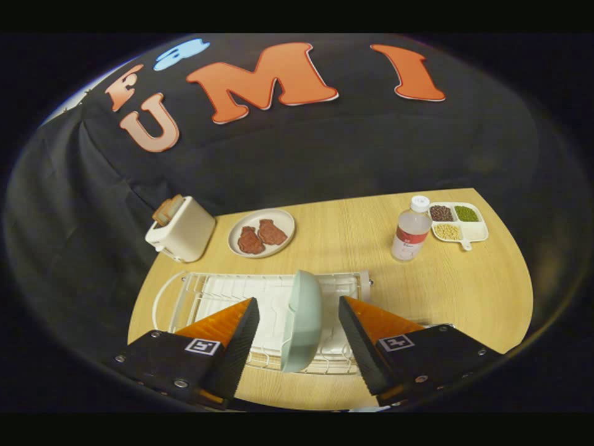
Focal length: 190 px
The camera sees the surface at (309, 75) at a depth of 31.8 cm.
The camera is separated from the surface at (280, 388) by 23.2 cm.
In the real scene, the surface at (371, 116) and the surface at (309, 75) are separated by 17.4 cm, point to point.
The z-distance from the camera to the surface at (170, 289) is 44.8 cm.
